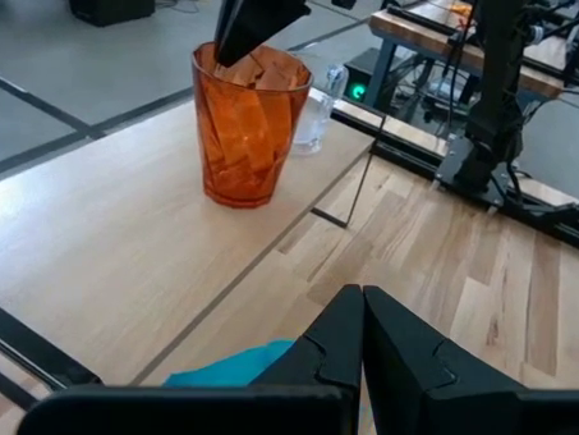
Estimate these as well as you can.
Q1. Please estimate how far the teal cloth at pixel (x=231, y=372) lies ahead of the gripper tips along its pointing axis. A rough figure will do. Don't use digits.
A1. Twenty-two centimetres

Q2. Left/right offset of the teal cloth at pixel (x=231, y=372) with respect to the end effector? A rough figure will do. Don't use digits.
A2. Left by ten centimetres

